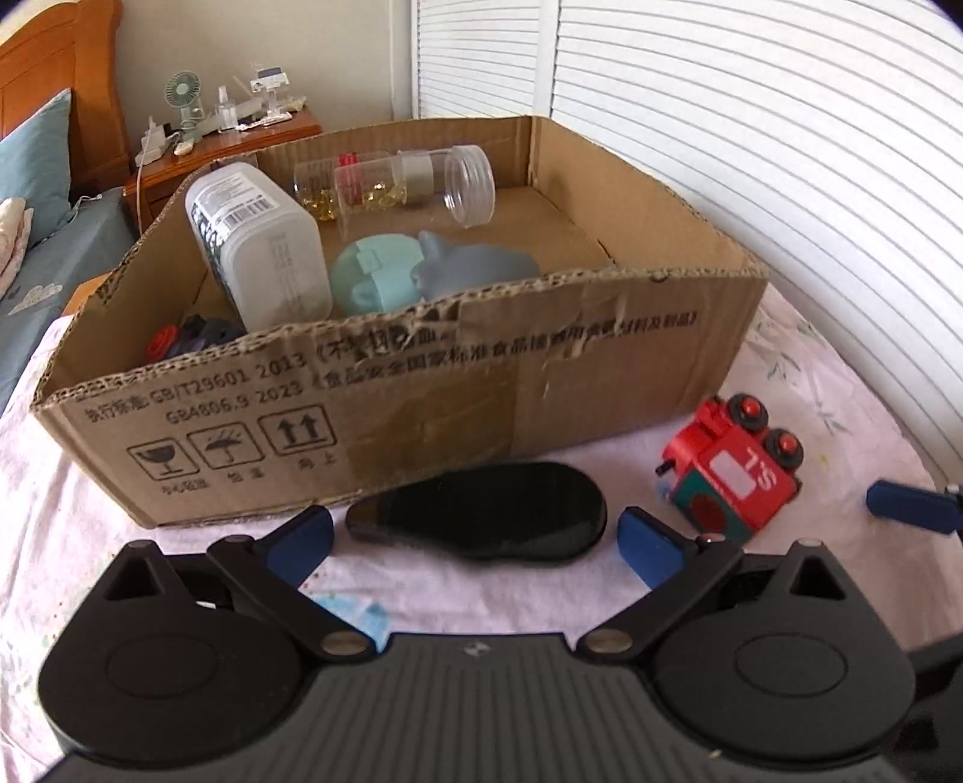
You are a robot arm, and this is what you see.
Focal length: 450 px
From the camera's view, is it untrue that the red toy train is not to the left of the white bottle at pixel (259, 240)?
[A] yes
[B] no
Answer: B
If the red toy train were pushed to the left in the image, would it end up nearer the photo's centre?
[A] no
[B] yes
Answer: B
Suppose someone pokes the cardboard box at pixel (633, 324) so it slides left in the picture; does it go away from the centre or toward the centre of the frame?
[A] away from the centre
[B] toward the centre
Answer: B
